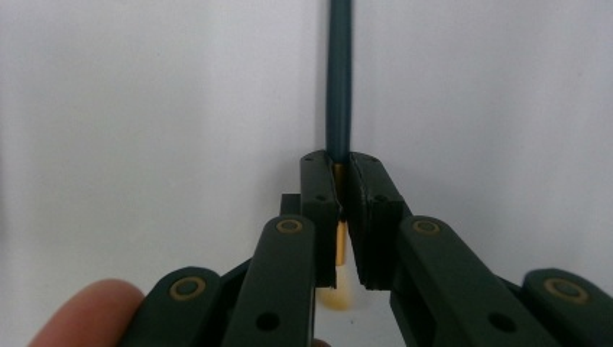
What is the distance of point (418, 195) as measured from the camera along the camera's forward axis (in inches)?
4.26

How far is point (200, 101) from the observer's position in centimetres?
10.3

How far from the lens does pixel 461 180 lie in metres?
0.107

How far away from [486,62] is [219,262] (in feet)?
0.371

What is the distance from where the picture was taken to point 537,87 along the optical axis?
10.0 centimetres

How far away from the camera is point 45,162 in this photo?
0.356 ft

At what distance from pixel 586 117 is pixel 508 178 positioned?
0.031 metres

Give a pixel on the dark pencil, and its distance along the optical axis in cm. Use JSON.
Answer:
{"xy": [337, 71], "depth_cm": 9.7}

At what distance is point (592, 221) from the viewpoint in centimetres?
10.9

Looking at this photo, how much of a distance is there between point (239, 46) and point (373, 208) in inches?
2.62

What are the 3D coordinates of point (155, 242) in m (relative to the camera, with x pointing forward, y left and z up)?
(0.114, 0.055, -0.025)

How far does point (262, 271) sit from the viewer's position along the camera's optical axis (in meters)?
0.058

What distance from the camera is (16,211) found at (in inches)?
4.43

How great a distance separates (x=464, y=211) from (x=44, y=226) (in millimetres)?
151

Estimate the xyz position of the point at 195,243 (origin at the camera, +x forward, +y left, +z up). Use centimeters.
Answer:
(11.4, 4.0, -2.5)
